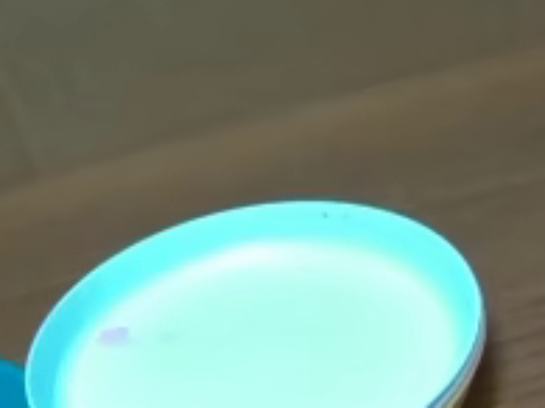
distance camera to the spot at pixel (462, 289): 38cm.
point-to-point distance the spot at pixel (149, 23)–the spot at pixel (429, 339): 31cm.
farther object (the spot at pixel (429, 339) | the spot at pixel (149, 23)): The spot at pixel (149, 23).
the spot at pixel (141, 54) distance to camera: 60cm.
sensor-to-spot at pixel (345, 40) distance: 60cm.
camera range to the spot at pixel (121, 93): 61cm.
